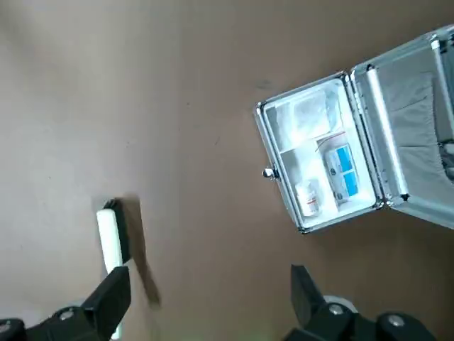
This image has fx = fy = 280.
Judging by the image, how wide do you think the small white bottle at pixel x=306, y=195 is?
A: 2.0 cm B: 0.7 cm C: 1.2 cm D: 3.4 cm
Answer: D
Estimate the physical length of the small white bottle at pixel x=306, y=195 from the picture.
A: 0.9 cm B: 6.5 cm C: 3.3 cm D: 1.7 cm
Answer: B
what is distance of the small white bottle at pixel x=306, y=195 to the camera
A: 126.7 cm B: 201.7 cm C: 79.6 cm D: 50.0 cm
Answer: D
